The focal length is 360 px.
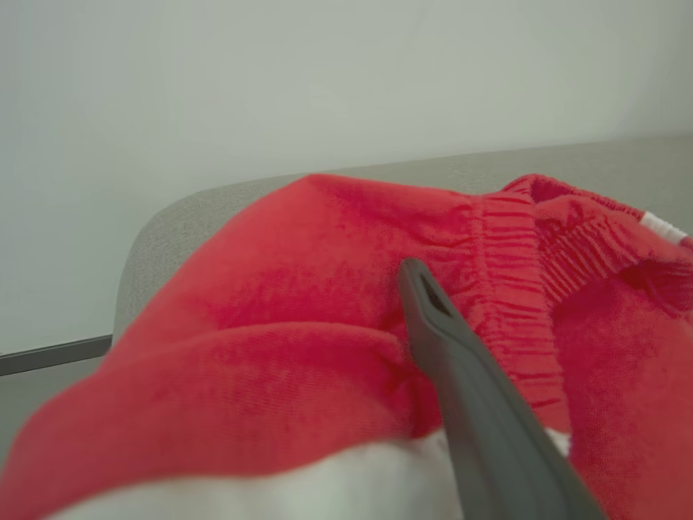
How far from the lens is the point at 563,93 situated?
1.507 feet

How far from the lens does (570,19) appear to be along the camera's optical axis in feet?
1.255

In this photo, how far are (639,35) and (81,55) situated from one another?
58.3cm

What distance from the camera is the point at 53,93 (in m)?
0.272

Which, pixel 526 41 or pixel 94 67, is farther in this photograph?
pixel 526 41

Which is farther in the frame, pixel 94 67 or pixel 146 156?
pixel 146 156

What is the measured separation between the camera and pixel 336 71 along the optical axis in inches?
13.50

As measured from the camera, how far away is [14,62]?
245 mm

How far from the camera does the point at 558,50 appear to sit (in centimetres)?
40.7

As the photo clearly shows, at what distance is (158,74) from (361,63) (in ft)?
0.616

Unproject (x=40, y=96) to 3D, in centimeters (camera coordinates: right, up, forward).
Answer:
(-26.1, 14.0, 27.0)

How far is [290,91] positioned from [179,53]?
0.105 meters

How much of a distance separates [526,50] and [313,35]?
0.784 ft

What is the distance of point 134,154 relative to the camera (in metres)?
0.339

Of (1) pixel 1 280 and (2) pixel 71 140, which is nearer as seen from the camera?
(2) pixel 71 140

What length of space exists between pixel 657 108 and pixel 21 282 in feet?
3.007

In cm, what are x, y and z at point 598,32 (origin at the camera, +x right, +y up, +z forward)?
(27.7, 25.1, 40.4)

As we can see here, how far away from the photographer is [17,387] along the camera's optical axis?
0.428 meters

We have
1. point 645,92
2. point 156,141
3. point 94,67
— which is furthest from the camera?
point 645,92

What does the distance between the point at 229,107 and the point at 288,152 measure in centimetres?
8.2

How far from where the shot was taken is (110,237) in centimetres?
40.9

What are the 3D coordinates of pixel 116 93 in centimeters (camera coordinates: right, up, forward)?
(-20.2, 14.7, 29.0)

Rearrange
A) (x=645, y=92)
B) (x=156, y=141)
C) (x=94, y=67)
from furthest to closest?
(x=645, y=92), (x=156, y=141), (x=94, y=67)
